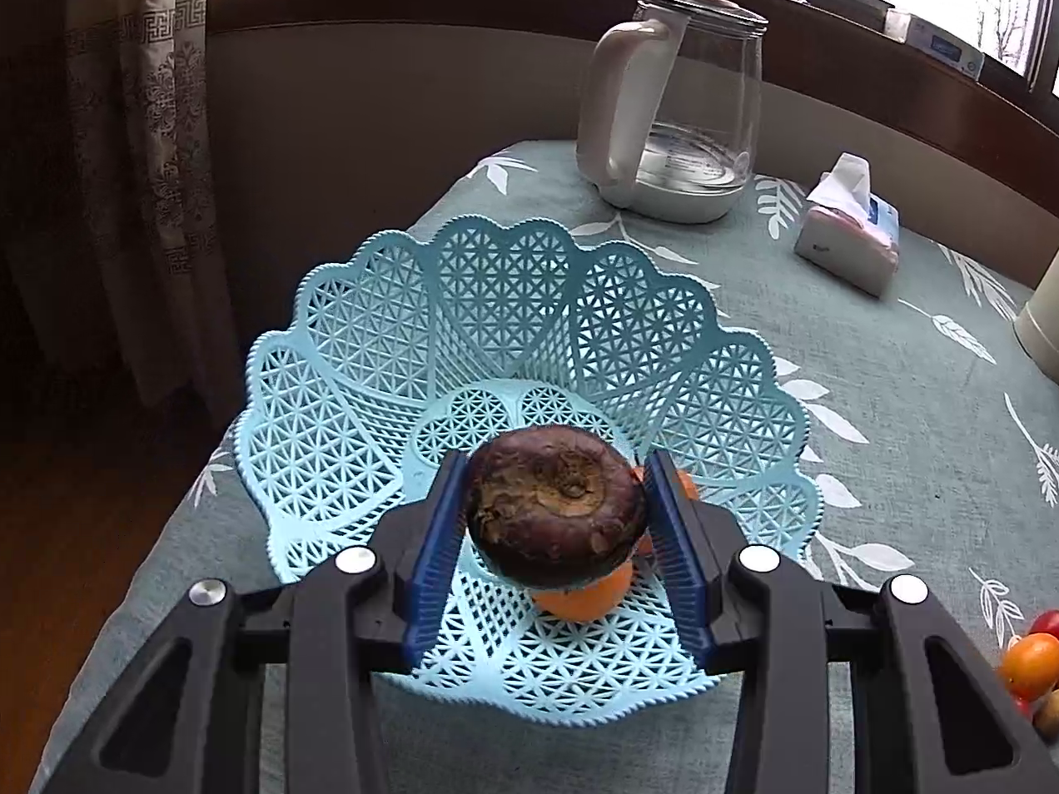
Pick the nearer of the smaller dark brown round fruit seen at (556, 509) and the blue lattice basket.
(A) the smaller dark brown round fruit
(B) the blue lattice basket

A

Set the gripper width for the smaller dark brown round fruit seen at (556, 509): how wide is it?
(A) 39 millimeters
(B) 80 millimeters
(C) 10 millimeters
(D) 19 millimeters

A

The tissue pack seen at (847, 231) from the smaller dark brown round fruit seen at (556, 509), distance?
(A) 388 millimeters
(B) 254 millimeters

A

